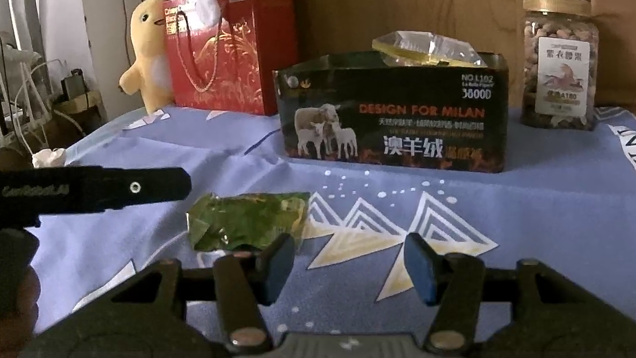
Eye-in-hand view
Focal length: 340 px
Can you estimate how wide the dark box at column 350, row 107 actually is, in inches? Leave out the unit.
3.2
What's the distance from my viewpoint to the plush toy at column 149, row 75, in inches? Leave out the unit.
20.1
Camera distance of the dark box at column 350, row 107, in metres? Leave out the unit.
0.272
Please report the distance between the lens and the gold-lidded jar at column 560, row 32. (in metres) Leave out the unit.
0.291
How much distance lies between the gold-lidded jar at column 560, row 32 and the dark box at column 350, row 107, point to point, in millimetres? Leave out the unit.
247
